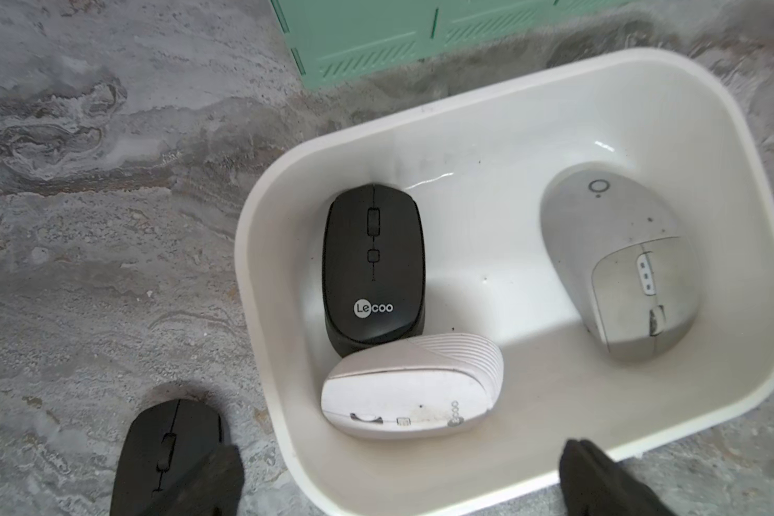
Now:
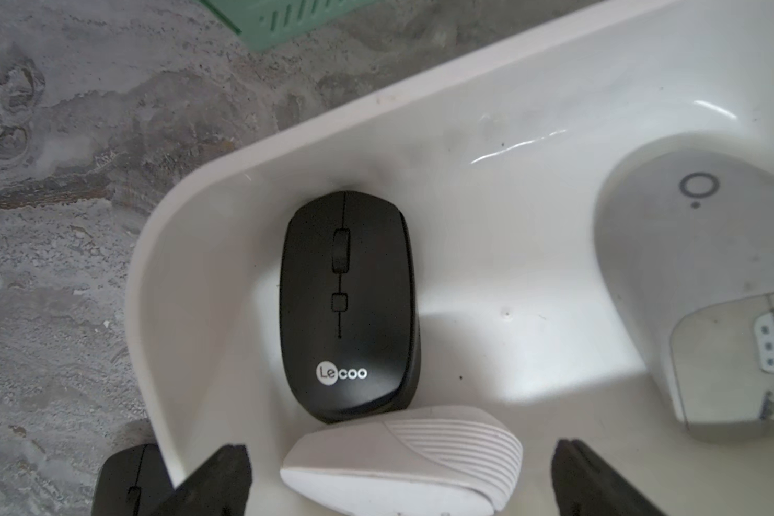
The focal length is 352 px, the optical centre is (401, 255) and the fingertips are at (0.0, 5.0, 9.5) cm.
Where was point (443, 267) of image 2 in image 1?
[440, 246]
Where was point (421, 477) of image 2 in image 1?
[439, 366]
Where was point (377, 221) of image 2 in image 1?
[398, 204]
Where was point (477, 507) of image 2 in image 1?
[478, 398]
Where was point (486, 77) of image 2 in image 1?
[481, 105]
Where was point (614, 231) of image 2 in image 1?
[553, 216]
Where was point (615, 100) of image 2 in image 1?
[548, 136]
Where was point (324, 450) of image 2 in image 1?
[361, 362]
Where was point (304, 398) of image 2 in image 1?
[342, 330]
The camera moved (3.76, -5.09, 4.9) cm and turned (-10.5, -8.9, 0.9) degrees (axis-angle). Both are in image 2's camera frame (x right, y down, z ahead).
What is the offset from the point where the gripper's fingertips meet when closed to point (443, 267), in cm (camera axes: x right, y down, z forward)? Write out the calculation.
Same point in image 1: (440, 246)
Lens distortion: small
Corrected for the turn = (440, 246) rotated by (10.5, 8.9, -0.9) degrees = (498, 178)
Shift in y = 178 − 267 = -89 px
Pixels from centre = 178 − 255 = -77 px
Depth = (focal length × move down − pixels from centre × move ahead) ÷ shift = (352 × (-5.09) − (-77) × 4.9) ÷ (-89) = (-1791.68 − (-377.3)) ÷ (-89) = -1414.38 ÷ (-89) = 15.9 cm
Right of the camera = (x − centre x) × depth ÷ focal length = (443 − 401) × 15.9 ÷ 352 = 1.9 cm
Down from the camera = (y − centre y) × depth ÷ focal length = (267 − 255) × 15.9 ÷ 352 = 0.5 cm
From the fingertips = (right, down, depth) − fingertips = (1.9, 0.5, 15.9) − (0.0, 5.0, 9.5) = (1.9, -4.5, 6.4) cm
Would closing now pinch that exact spot? no
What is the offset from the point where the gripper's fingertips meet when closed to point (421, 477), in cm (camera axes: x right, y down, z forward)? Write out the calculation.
Same point in image 1: (439, 366)
Lens distortion: small
Corrected for the turn = (439, 366) rotated by (10.5, 8.9, -0.9) degrees = (494, 299)
Shift in y = 299 − 477 = -178 px
Pixels from centre = 299 − 255 = 44 px
Depth = (focal length × move down − pixels from centre × move ahead) ÷ shift = (352 × (-5.09) − 44 × 4.9) ÷ (-178) = (-1791.68 − 215.6) ÷ (-178) = -2007.28 ÷ (-178) = 11.3 cm
Right of the camera ≈ 0.7 cm
Down from the camera ≈ 6.7 cm
From the fingertips = (right, down, depth) − fingertips = (0.7, 6.7, 11.3) − (0.0, 5.0, 9.5) = (0.7, 1.7, 1.8) cm
Would closing now pinch that exact spot? no
